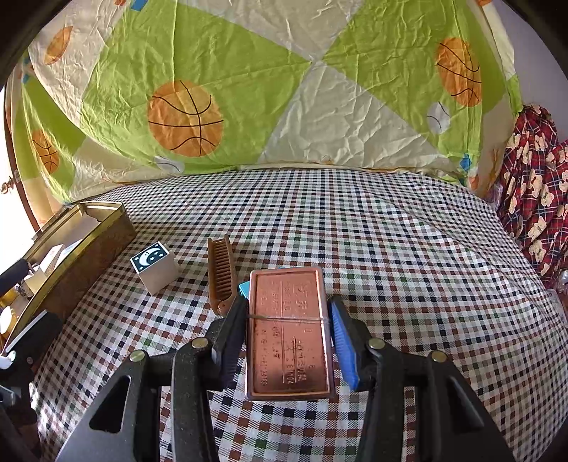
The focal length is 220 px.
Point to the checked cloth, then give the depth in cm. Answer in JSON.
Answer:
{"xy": [390, 248], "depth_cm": 22.1}

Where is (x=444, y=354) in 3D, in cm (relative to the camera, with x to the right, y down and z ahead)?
(6.2, 4.3, 6.0)

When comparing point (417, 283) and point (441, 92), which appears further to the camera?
point (441, 92)

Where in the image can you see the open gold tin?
[88,242]

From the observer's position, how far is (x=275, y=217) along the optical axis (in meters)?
0.27

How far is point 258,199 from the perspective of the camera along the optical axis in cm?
31.4

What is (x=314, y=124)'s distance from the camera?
1.083 ft

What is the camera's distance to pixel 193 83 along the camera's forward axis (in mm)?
271

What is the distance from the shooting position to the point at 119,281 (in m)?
0.19

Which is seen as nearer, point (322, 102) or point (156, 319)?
point (156, 319)

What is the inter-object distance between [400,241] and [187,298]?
0.766 ft

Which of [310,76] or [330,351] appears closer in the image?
[330,351]

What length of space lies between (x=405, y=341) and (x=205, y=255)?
207mm

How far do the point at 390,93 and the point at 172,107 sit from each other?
38.6 cm

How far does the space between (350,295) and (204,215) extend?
219 millimetres

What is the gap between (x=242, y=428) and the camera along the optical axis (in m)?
0.10

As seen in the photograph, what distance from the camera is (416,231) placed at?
242mm

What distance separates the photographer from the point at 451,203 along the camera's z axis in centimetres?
28.8

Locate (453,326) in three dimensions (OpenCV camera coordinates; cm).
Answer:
(14.5, 7.1, 13.8)

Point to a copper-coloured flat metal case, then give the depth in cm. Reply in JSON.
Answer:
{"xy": [289, 334], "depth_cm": 9.9}
